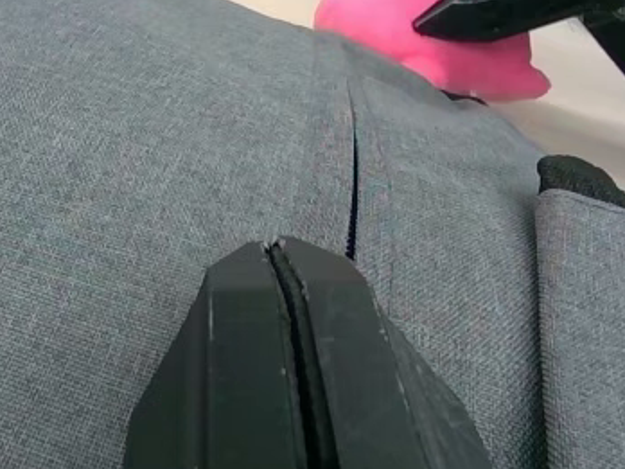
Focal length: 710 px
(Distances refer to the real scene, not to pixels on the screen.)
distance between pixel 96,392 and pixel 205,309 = 2.5 cm
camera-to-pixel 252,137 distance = 14.4 cm
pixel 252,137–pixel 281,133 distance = 0.8 cm
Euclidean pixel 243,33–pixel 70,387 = 13.6 cm
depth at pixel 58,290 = 9.9 cm
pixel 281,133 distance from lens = 15.0 cm
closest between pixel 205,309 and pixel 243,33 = pixel 205,309
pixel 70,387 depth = 8.8 cm
